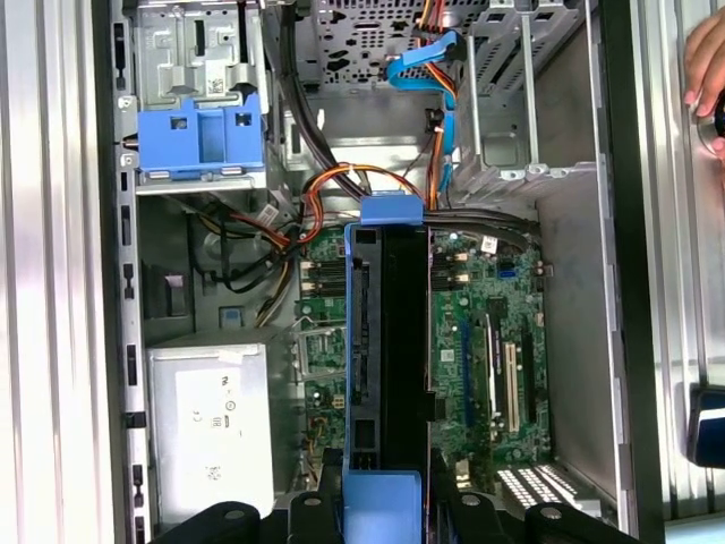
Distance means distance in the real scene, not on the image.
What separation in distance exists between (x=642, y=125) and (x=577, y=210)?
18.8 centimetres

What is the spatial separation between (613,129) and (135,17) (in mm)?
332

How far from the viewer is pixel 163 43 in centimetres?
30.2

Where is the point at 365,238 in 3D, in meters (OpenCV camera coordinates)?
(0.001, -0.011, 0.131)

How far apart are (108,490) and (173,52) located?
295 millimetres

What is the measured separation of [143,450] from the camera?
29.1 cm

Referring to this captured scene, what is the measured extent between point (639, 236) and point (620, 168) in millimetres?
47

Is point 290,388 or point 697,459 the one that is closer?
point 290,388

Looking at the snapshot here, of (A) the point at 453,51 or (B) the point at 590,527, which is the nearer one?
(B) the point at 590,527

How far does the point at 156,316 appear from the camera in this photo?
302 mm

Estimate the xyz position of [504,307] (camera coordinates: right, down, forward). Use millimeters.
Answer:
(142, 31, 449)

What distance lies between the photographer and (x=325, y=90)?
46.2cm

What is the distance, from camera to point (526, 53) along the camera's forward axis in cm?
31.6

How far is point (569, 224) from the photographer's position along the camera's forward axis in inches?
15.56

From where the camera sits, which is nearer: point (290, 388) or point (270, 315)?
point (290, 388)

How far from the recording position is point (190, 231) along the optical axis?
44.3 centimetres

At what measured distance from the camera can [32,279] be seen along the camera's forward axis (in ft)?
1.49

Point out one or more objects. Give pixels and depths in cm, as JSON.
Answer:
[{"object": "grey power supply", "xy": [210, 421], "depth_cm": 30.1}, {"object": "blue caddy", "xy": [193, 136], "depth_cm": 29.2}, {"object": "motherboard", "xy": [499, 340], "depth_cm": 38.0}]
